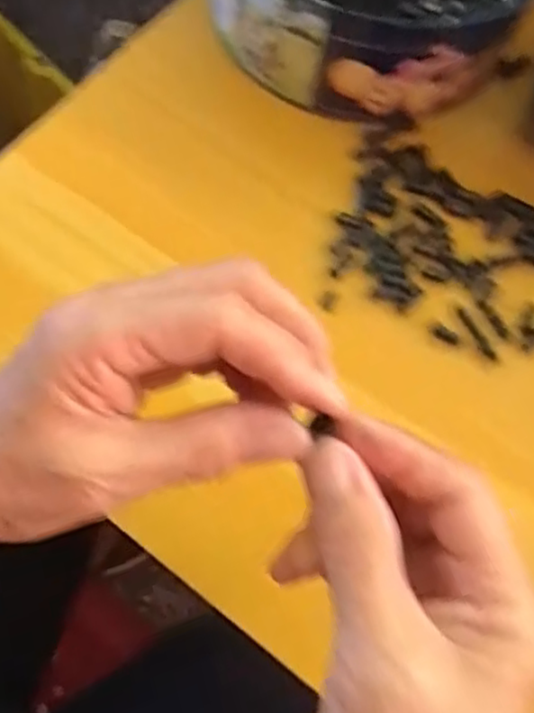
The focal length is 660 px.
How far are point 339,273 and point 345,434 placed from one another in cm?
14.5

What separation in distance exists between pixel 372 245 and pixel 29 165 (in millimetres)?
186

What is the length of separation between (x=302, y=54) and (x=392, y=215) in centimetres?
9.9

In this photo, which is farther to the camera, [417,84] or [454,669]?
[417,84]

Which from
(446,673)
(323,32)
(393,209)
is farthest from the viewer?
(393,209)

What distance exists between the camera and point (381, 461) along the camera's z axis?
0.692ft

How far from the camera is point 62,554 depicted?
466 millimetres

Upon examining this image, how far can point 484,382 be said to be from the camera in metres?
0.325

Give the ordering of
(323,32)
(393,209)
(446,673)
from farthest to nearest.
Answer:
1. (393,209)
2. (323,32)
3. (446,673)

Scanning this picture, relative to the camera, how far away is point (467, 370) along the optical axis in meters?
0.327

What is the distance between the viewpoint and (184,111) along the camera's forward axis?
1.185 ft

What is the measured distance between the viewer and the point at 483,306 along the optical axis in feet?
1.098

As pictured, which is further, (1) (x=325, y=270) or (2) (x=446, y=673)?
(1) (x=325, y=270)

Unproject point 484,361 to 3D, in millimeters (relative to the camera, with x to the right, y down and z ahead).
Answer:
(108, 2, 328)

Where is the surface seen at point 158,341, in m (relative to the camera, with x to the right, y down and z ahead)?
(-0.031, -0.005, 0.195)

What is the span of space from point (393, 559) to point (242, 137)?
0.247m

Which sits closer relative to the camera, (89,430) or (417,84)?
(89,430)

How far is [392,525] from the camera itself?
0.206m

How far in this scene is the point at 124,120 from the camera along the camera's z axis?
355mm

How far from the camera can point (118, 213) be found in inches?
14.14

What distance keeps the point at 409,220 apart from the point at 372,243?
2.6 centimetres

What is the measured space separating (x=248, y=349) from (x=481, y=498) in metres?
0.084

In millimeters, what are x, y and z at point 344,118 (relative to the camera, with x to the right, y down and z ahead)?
(44, -135, 361)
